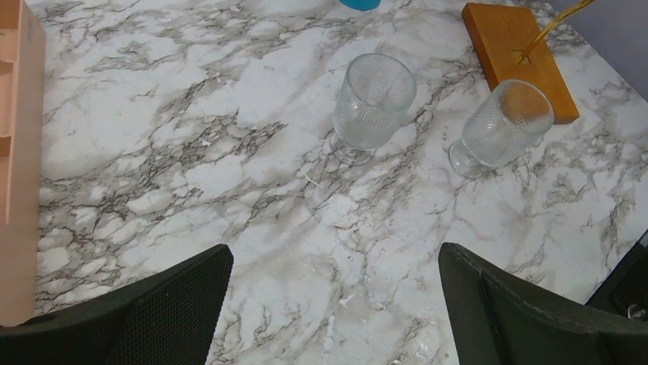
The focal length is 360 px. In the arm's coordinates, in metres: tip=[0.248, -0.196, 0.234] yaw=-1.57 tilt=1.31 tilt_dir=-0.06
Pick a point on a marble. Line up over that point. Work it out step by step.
Marble: at (192, 86)
Spot straight below the gripper: (292, 321)
Offset right in the picture ≈ -0.130 m
Offset up in the picture ≈ 0.254 m
Picture right, in the arm's axes = (cos(yaw), sin(yaw)) = (cos(-1.57), sin(-1.57)) = (0.001, -1.000)
Picture up, in the arm's axes = (-sin(yaw), cos(yaw)) = (1.000, 0.001)
Move = offset right * picture right + offset up * picture up = -0.130 * (0.001, -1.000) + 0.254 * (1.000, 0.001) = (0.254, 0.130) m
Goal = tip + move = (0.248, -0.196) + (0.254, 0.130) = (0.502, -0.066) m
Length of the move = sqrt(0.254^2 + 0.130^2) = 0.285 m
Already lined up (within 0.02 m)? 0.285 >= 0.02, so no
